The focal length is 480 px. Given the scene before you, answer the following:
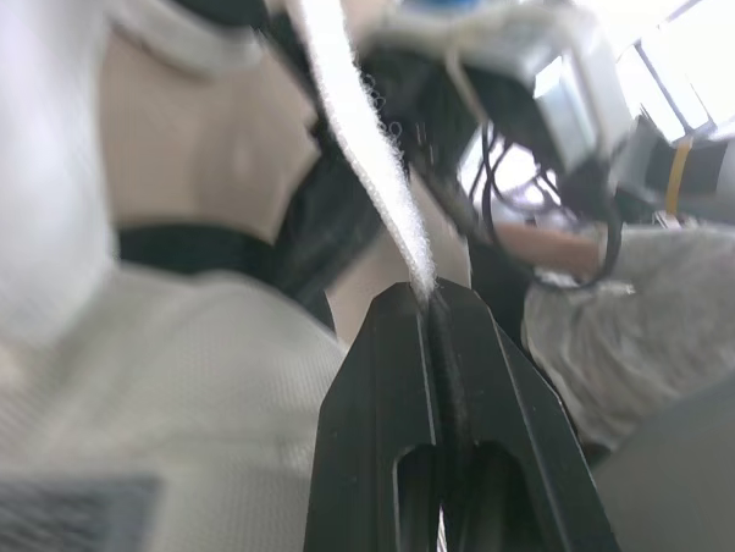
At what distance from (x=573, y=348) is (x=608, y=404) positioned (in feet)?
0.369

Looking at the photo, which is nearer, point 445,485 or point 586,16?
point 445,485

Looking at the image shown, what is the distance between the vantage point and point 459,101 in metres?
0.163

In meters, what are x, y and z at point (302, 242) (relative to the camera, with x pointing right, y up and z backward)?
(-0.020, 0.011, -0.154)

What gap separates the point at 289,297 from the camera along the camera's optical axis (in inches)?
6.15

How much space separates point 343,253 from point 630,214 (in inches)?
9.77

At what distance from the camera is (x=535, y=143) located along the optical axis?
139 millimetres

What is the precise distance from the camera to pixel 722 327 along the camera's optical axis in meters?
0.749

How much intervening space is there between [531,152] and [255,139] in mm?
140

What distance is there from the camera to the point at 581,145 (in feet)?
0.436

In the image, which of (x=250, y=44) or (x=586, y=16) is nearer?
(x=586, y=16)

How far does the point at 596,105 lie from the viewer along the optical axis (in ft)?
0.416

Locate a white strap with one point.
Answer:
[352, 132]

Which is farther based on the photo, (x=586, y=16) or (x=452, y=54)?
(x=452, y=54)

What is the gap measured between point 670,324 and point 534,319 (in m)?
0.229

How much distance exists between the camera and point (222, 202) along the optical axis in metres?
0.198

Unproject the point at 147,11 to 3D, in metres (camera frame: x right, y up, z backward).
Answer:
(-0.084, 0.101, -0.184)

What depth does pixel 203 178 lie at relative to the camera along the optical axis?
0.648ft
